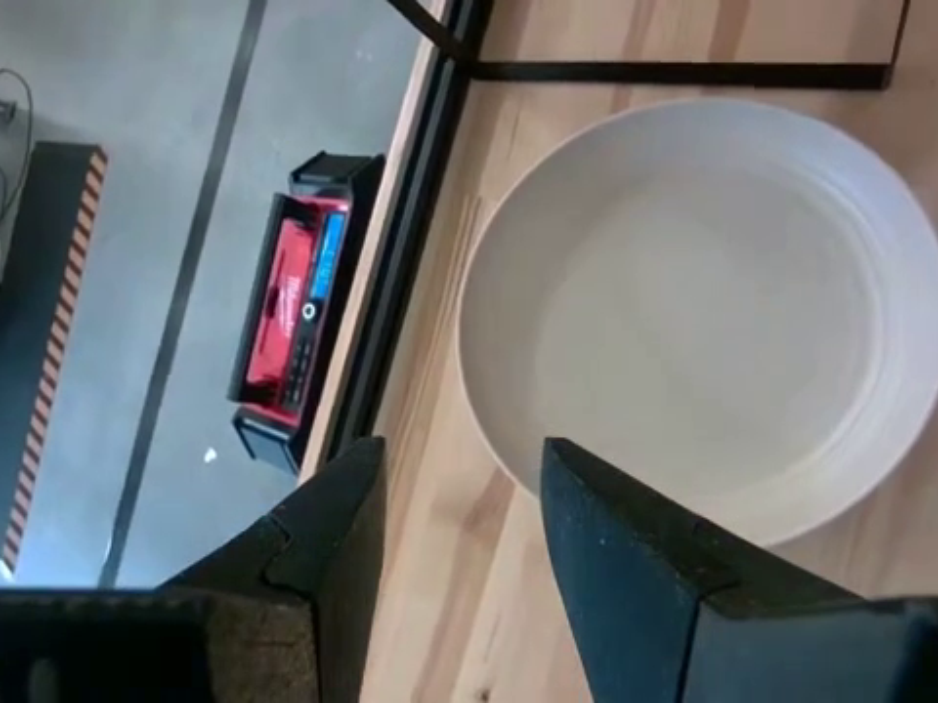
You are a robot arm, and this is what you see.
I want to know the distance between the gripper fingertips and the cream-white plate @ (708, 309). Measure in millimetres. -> 223
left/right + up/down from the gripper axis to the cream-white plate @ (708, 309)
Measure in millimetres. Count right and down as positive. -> 124, 23
